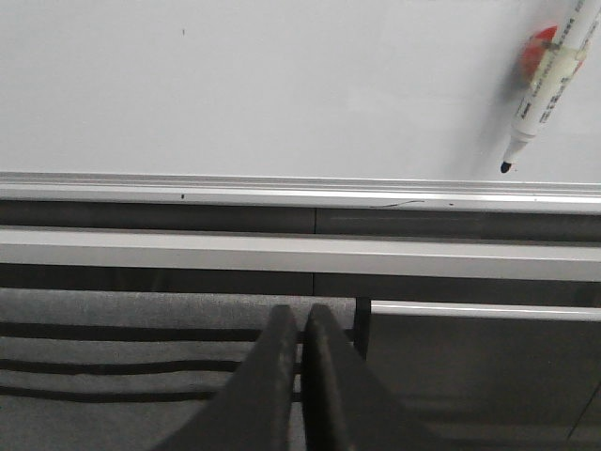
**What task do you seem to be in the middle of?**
possibly handling a marker pen

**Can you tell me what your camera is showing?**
A white pen with a dark tip and a red object behind it are at the upper right against a pale, smooth surface, with metal rails and dark grey striped material below and a blurred dark shape at the bottom.

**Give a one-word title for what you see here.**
Marker

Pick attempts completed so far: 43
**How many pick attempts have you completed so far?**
43 pick attempts

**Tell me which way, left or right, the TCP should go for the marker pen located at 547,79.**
Right

